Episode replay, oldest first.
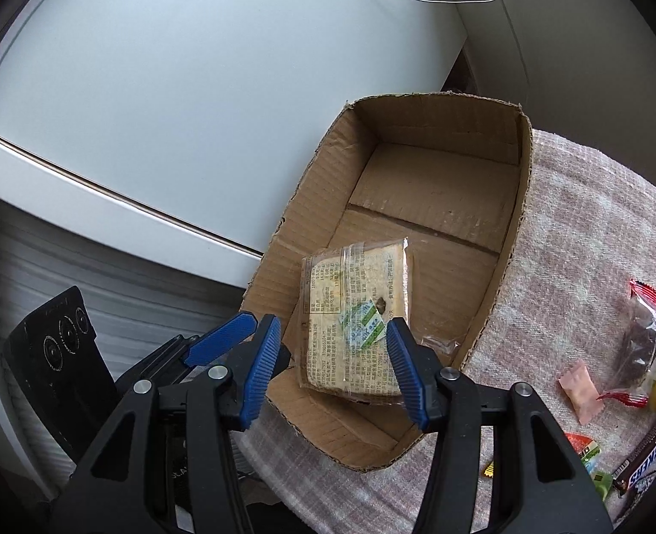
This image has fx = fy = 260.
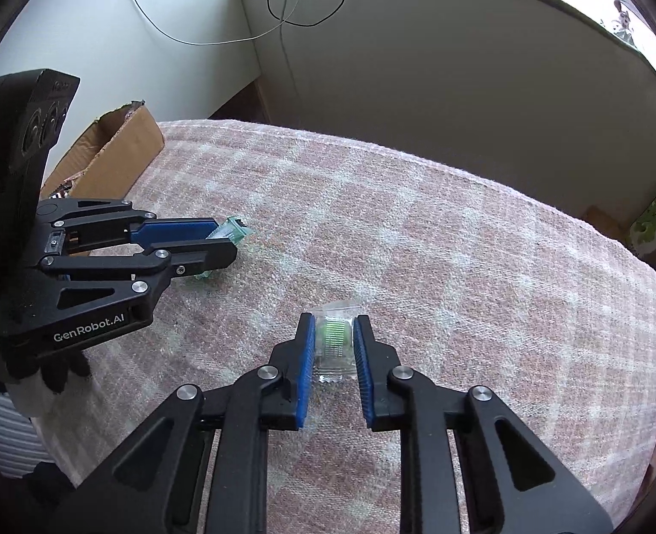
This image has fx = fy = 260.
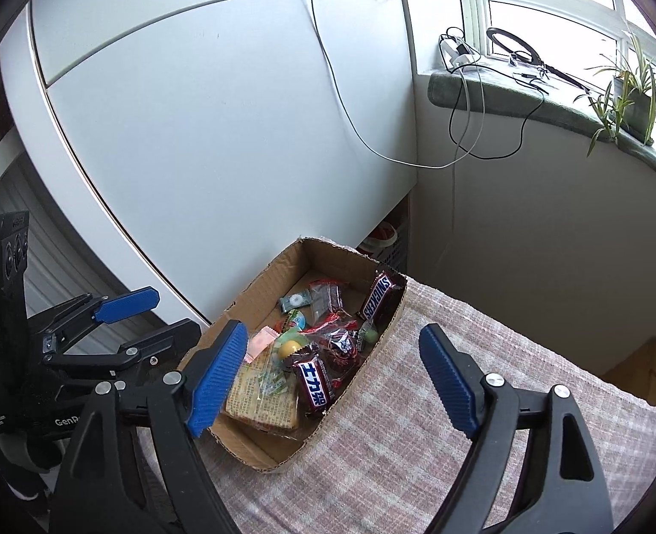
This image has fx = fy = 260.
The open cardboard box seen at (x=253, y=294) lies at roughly 32.9 centimetres from the camera.
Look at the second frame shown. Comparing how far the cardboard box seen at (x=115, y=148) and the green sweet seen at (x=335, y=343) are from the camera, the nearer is the green sweet.
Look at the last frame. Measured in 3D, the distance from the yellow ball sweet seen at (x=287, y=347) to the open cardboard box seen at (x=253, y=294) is 9.7 centimetres.
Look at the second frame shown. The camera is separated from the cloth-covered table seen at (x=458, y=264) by 14.4 centimetres.
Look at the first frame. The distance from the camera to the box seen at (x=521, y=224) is 10.6 centimetres.
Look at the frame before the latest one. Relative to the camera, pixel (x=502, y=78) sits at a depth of 31.5 centimetres.
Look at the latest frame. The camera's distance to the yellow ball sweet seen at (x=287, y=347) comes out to 26.6 centimetres.
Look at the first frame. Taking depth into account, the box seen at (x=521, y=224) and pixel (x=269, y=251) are 18.7 centimetres apart.
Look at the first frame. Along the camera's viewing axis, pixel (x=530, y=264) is 14.8 centimetres out.
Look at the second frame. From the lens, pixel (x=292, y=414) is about 6.6 centimetres away.
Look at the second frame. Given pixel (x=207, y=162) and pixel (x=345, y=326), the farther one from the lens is pixel (x=207, y=162).
